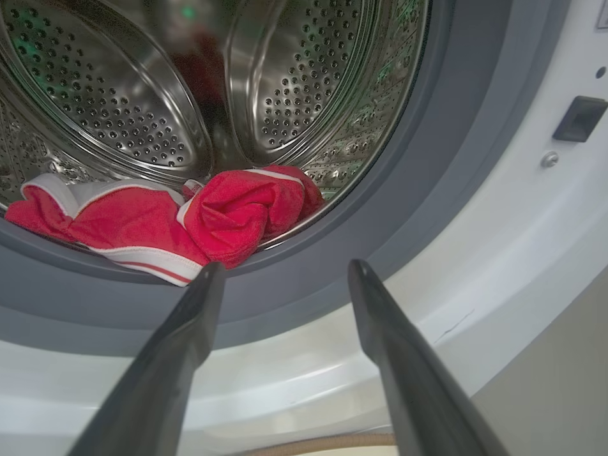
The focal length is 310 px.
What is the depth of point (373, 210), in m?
0.202
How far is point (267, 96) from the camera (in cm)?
45.8
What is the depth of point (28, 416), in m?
0.216
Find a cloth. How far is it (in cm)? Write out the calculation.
Pixel: (161, 233)
Edge pixels: (36, 232), (295, 223)
Size in the image = √((295 − 36)² + (232 − 223)²) = 259 px
Real size ≈ 18.9 cm
Distance from the camera = focal length × real size ÷ size in the image = 310 × 18.9 ÷ 259 = 22.6 cm
